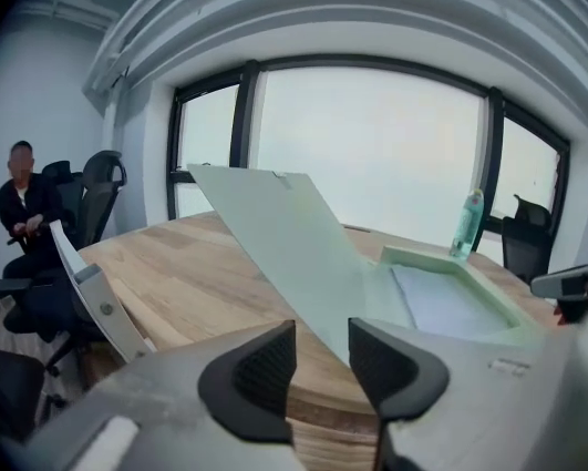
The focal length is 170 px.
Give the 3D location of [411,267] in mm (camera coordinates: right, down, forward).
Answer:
(289, 82, 349)

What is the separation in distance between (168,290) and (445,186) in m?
1.30

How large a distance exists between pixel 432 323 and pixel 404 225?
2.964 feet

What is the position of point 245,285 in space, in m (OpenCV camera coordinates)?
(-0.086, 0.087, 0.284)

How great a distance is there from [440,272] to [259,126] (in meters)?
1.34

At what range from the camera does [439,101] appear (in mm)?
616

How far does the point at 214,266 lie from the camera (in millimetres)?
332

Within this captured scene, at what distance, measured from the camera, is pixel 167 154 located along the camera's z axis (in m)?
1.36

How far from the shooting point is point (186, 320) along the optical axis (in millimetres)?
193

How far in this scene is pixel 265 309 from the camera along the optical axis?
234 mm

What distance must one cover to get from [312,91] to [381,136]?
1.801 feet

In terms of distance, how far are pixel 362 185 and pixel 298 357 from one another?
3.302 ft

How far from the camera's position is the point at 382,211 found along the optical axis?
3.127 ft

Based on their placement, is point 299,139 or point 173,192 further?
point 173,192

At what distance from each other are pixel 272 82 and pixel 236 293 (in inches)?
54.83

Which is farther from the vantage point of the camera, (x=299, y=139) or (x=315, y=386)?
(x=299, y=139)

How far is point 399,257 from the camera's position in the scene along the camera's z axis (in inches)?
13.89

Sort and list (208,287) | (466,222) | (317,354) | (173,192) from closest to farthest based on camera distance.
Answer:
(317,354), (208,287), (466,222), (173,192)

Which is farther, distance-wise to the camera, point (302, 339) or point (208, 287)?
point (208, 287)

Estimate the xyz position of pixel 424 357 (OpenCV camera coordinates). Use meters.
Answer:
(0.048, 0.047, 0.043)

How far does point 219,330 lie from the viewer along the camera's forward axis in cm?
18.8

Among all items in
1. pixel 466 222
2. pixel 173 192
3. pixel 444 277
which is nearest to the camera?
pixel 444 277

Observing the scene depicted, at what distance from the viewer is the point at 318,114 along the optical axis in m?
0.93
